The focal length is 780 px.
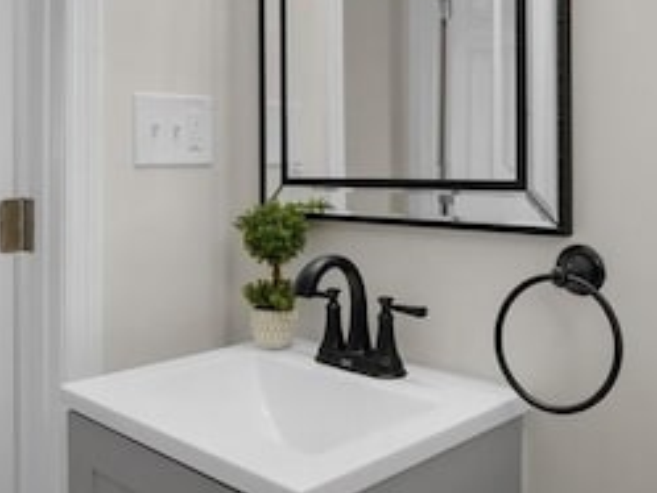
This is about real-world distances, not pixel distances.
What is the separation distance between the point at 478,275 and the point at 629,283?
0.22 m

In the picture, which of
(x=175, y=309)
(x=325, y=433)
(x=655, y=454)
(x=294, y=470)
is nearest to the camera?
(x=294, y=470)

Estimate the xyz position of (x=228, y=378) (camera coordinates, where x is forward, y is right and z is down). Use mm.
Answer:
(1250, -161, 201)

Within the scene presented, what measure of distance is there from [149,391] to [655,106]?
0.78 metres

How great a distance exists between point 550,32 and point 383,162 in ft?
1.10

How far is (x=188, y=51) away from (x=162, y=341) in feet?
1.70

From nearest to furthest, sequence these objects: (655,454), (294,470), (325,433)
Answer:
(294,470)
(655,454)
(325,433)

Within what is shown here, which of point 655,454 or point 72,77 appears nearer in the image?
point 655,454

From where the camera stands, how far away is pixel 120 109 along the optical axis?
4.17 ft

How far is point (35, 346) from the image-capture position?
1308mm

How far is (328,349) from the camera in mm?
1235

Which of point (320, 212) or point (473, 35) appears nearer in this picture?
point (473, 35)

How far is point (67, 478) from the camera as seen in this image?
1.25 m

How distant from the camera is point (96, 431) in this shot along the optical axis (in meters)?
1.09

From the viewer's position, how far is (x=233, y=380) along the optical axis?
1251 mm

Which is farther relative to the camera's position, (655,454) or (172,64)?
(172,64)

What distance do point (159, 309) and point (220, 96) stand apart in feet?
1.33

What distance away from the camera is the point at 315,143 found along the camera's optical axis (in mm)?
1335

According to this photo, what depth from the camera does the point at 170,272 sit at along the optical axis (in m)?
1.39

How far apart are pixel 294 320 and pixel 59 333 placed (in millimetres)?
385

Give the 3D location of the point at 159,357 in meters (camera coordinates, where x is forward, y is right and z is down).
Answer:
(1.38, -0.30, 0.19)

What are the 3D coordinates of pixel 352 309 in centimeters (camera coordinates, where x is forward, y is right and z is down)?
(121, 3, 9)

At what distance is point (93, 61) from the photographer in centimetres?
122
